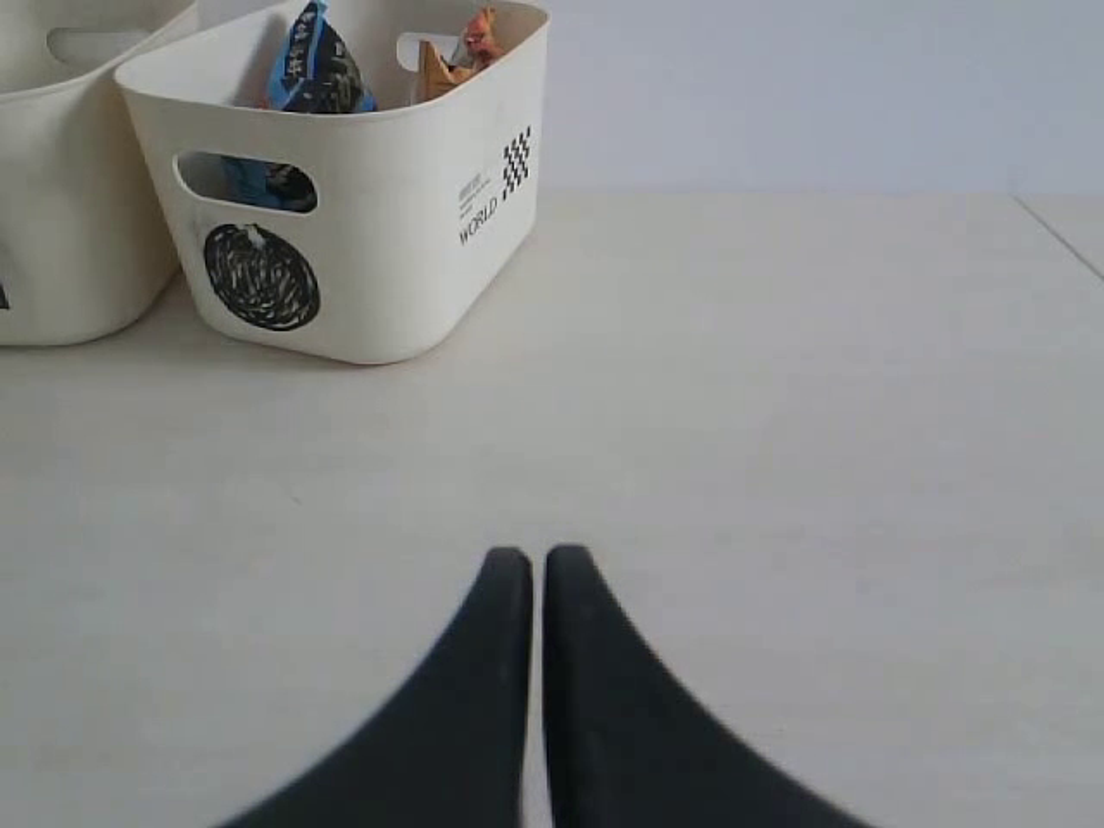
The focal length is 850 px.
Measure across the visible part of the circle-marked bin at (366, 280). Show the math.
Actual size ≈ 22.9 cm
Edge pixels: (156, 181), (535, 181)
Size in pixels = 535 − 156 = 379 px
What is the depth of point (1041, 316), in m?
0.515
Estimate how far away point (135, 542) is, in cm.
36.3
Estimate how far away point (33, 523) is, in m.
0.372
